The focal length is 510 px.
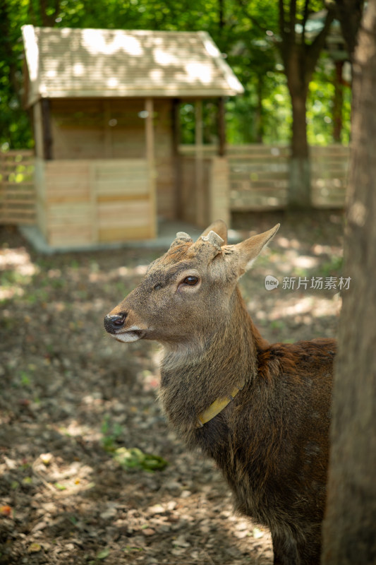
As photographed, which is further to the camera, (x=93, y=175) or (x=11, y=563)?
(x=93, y=175)

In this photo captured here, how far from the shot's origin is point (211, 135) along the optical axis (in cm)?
1775

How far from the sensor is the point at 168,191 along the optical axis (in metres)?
14.7

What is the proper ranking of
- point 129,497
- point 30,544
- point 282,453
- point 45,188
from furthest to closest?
point 45,188
point 129,497
point 30,544
point 282,453

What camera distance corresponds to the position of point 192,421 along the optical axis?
115 inches

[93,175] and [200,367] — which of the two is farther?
[93,175]

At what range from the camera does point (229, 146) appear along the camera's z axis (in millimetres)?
14758

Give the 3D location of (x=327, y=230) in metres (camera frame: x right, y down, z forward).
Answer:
(3.46, -1.28, 12.73)

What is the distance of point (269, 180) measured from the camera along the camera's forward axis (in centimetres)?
1510

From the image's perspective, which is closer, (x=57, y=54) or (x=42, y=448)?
(x=42, y=448)

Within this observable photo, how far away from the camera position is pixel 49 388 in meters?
5.59

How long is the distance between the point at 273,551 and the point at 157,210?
12.1 meters

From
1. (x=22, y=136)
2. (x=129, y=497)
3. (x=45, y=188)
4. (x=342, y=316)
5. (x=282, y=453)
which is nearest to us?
(x=342, y=316)

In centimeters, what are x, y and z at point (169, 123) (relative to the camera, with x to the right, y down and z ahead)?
(-52, -447, 1445)

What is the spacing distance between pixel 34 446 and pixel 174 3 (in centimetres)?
1414

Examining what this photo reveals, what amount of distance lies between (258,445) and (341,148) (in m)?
14.1

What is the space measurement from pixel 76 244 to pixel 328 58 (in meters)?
12.1

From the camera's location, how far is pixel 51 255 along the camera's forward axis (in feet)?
35.5

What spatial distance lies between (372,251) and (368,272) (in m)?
0.07

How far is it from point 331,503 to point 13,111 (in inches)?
560

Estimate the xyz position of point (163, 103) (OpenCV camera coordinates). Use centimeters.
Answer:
(-68, -493, 1417)

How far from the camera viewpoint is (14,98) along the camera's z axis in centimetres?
1377

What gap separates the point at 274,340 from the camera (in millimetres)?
6496
